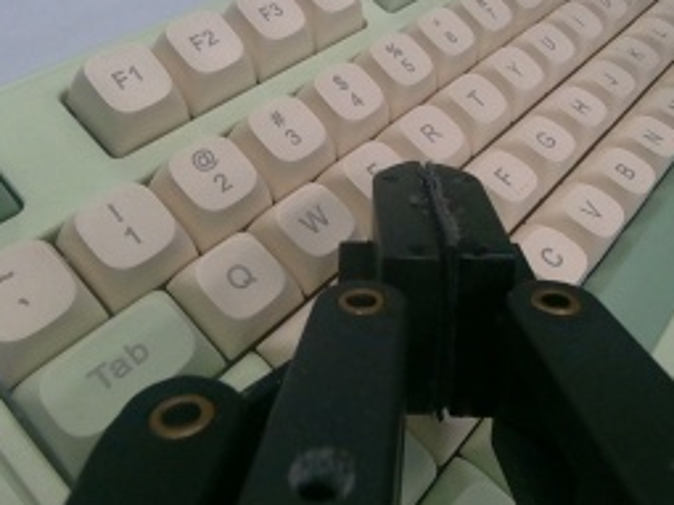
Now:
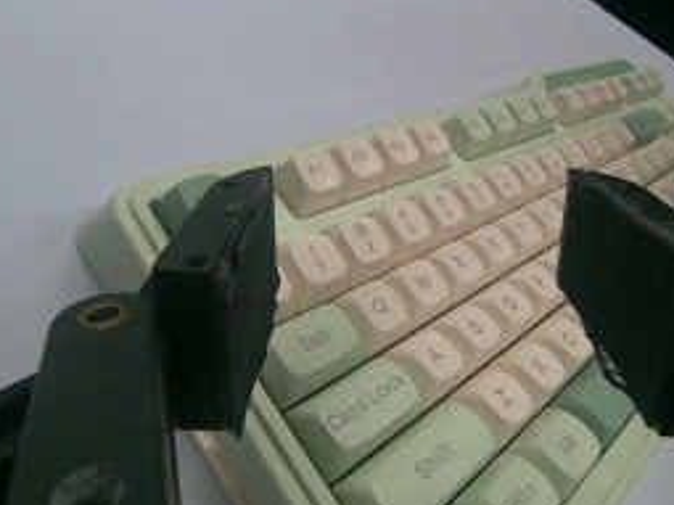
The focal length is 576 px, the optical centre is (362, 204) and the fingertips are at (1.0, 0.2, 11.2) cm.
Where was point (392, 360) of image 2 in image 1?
[263, 359]
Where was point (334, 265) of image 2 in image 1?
[157, 229]
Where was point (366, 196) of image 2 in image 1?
[231, 98]
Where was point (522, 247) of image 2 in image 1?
[477, 127]
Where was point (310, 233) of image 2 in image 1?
[121, 185]
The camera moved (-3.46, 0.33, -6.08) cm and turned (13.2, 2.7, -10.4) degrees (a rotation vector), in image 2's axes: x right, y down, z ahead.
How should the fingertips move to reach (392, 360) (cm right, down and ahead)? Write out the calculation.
In image 1: (263, 359)
Lens distortion: small
With the camera's turn undone = (263, 359) rotated by (-13.2, -2.7, 10.4) degrees = (182, 489)
Disparity in x = 182 − 392 = -210 px
Pixels from centre = 182 − 362 = -180 px
Depth = (focal length × move right − pixels from centre × move ahead) / disparity = (576 × (-3.46) − (-180) × (-6.08)) / (-210) = (-1992.96 − 1094.4) / (-210) = -3087.36 / (-210) = 14.7 cm
Right of the camera = (x − centre x) × depth / focal length = (392 − 362) × 14.7 / 576 = 0.8 cm
Down from the camera = (y − centre y) × depth / focal length = (360 − 204) × 14.7 / 576 = 4.0 cm
From the fingertips = (right, down, depth) − fingertips = (0.8, 4.0, 14.7) − (1.0, 0.2, 11.2) = (-0.2, 3.8, 3.5) cm
Between the fingers? no
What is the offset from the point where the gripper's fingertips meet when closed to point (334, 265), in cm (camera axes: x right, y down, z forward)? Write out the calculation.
In image 1: (157, 229)
Lens distortion: small
With the camera's turn undone = (157, 229) rotated by (-13.2, -2.7, 10.4) degrees = (106, 324)
Disparity in x = 106 − 334 = -228 px
Pixels from centre = 106 − 362 = -256 px
Depth = (focal length × move right − pixels from centre × move ahead) / disparity = (576 × (-3.46) − (-256) × (-6.08)) / (-228) = (-1992.96 − 1556.48) / (-228) = -3549.44 / (-228) = 15.6 cm
Right of the camera = (x − centre x) × depth / focal length = (334 − 362) × 15.6 / 576 = -0.8 cm
Down from the camera = (y − centre y) × depth / focal length = (265 − 204) × 15.6 / 576 = 1.7 cm
From the fingertips = (right, down, depth) − fingertips = (-0.8, 1.7, 15.6) − (1.0, 0.2, 11.2) = (-1.8, 1.5, 4.4) cm
Between the fingers? no
